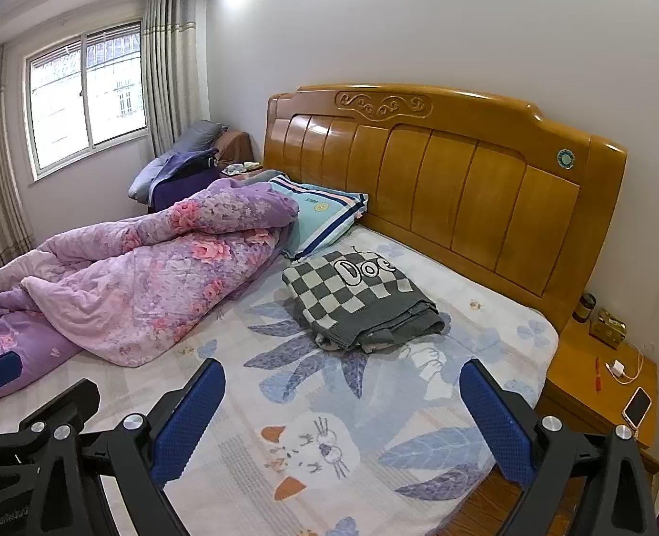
Q: Camera-to-spot at pixel [324, 91] range in millimeters?
A: 1206
Q: Calculate the distance from the spot at pixel [313, 510] to the spot at pixel [216, 147]. (in millimeters)
A: 2526
Q: Please verify whether the lens is less than 210 millimetres from the spot at pixel [344, 490]. Return a boolean.
A: False
Q: Depth of the spot at pixel [247, 295] from the viewer in millimeters?
A: 913
Q: Need depth of the spot at pixel [313, 510] from the camera. (in millimeters)
A: 392
Q: the spot at pixel [332, 518] vs the spot at pixel [216, 147], which is further away
A: spot at pixel [216, 147]
